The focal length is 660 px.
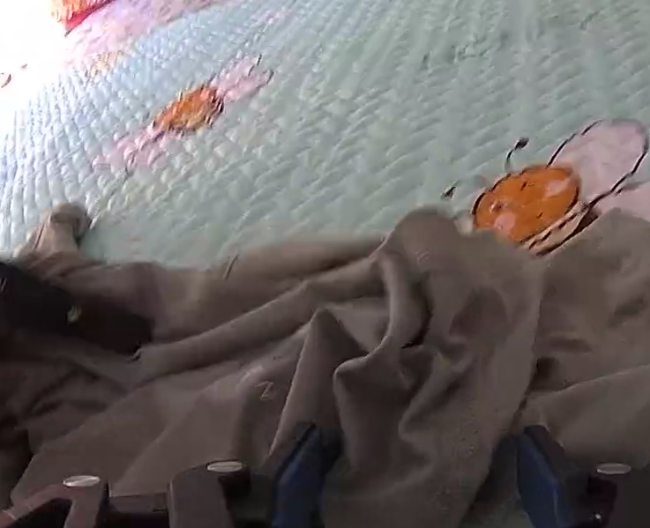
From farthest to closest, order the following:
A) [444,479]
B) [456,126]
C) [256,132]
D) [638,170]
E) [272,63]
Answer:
[272,63] > [256,132] > [456,126] > [638,170] > [444,479]

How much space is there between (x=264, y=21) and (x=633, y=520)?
0.74 m

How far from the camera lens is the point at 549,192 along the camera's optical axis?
0.28 meters

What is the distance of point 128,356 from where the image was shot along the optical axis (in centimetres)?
19.9

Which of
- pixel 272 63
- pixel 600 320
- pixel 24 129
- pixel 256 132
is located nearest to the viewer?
pixel 600 320

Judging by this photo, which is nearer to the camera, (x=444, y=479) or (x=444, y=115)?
(x=444, y=479)

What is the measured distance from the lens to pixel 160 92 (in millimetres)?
666

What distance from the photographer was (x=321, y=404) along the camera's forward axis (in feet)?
0.51

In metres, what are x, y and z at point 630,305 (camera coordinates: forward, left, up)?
(0.176, -0.088, -0.012)

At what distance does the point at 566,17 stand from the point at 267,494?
43.4cm

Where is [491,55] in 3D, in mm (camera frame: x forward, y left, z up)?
(419, -109, 143)

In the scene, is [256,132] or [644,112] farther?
[256,132]

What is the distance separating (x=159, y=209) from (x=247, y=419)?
28.8cm

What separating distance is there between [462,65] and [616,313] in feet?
0.93

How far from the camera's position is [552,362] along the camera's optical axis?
0.16 metres

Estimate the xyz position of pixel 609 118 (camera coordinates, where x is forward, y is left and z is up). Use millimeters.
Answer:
(304, -142, 75)

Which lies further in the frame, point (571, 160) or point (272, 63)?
point (272, 63)

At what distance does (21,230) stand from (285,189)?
28.0 cm

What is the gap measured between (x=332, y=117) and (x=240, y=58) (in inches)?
10.16

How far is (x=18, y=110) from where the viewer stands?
3.225ft

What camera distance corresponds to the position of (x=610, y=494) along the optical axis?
86 mm

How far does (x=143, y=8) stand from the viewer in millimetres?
1280

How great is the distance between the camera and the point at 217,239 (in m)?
0.36
